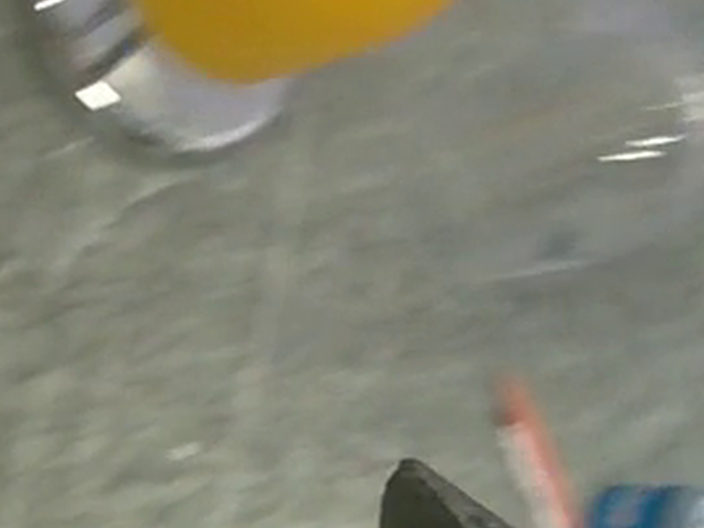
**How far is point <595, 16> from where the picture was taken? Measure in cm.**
75 cm.

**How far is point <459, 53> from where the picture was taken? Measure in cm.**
67 cm.

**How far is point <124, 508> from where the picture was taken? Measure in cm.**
48 cm.

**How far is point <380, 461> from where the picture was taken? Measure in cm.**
59 cm.

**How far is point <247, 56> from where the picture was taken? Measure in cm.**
30 cm.

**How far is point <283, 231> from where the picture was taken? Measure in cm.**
56 cm.

